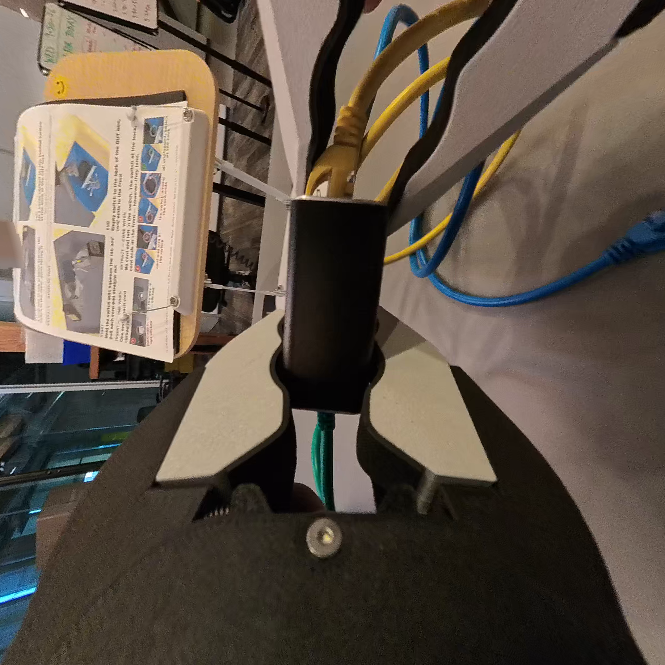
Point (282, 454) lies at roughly 2.8in from the camera.
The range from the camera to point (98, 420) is 165.5in.
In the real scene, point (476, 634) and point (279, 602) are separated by 1.1in, point to point.
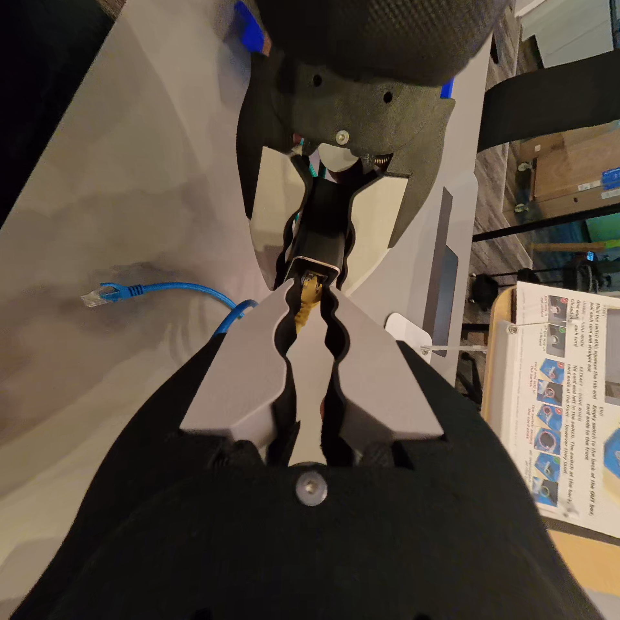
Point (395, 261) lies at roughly 19.0in from the camera.
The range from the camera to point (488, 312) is 103.3in.
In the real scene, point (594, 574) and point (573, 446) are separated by 5.1in, point to point.
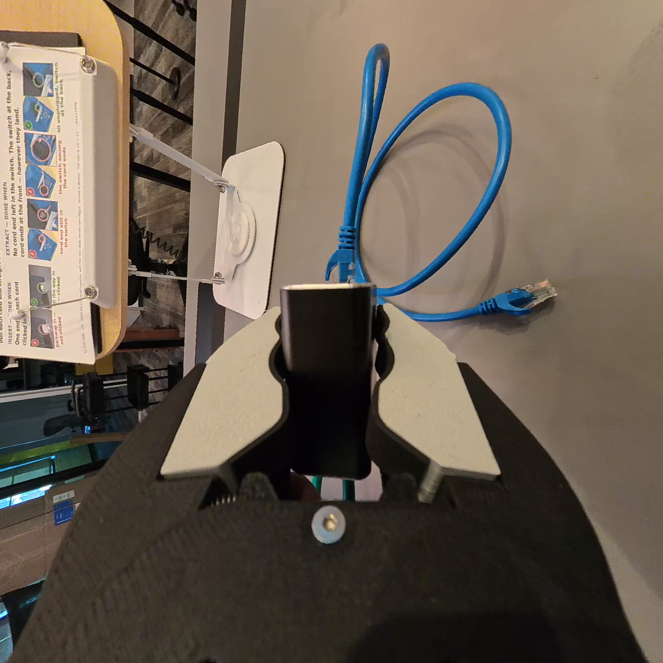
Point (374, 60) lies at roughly 5.2in from the camera.
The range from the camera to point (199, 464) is 2.4in.
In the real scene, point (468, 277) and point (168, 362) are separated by 127.2in, point to point.
